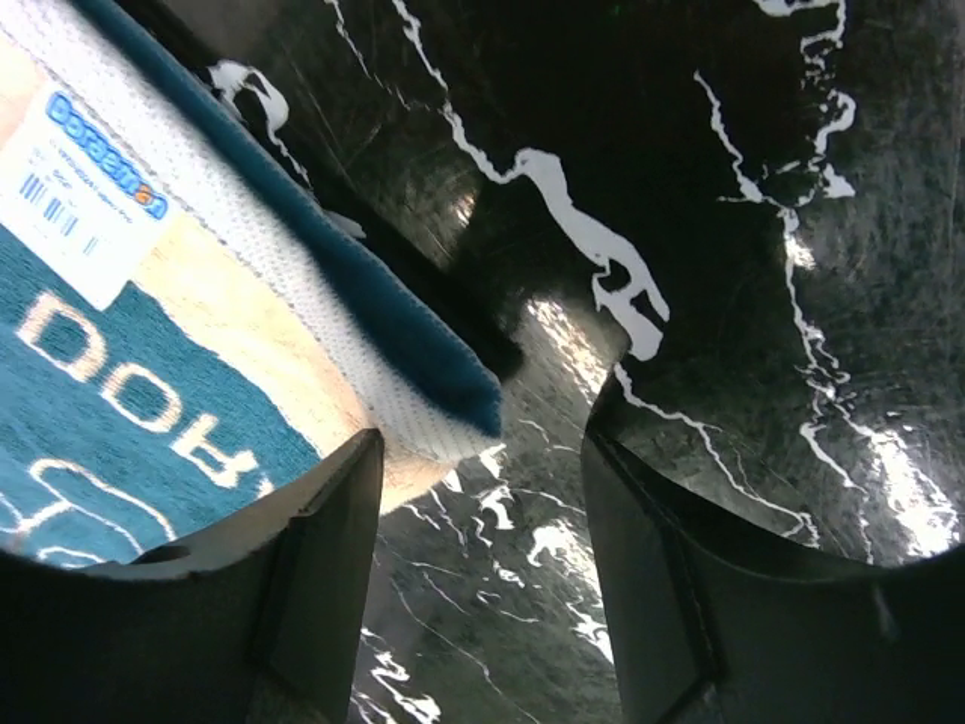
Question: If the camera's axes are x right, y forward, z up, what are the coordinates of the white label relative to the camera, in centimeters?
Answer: (-9.1, 13.0, 3.7)

